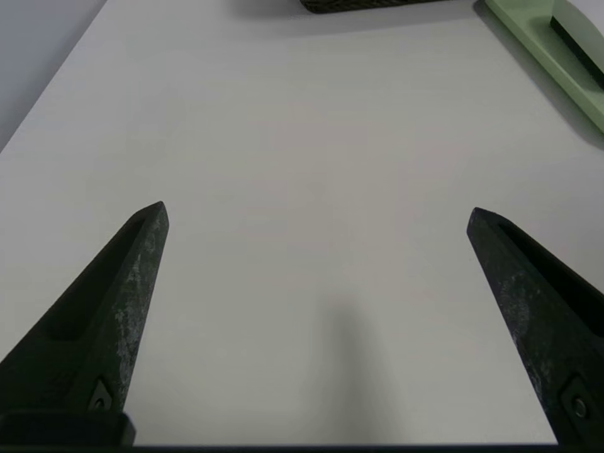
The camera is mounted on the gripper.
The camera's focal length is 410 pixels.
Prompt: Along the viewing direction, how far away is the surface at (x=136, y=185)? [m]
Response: 0.265 m

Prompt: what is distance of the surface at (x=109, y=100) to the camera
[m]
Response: 0.343 m

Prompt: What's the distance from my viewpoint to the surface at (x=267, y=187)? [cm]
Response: 25.3 cm

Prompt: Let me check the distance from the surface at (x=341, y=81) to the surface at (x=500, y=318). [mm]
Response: 222 mm

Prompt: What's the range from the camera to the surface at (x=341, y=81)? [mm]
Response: 328 mm

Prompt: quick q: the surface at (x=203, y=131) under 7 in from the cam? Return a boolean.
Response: false

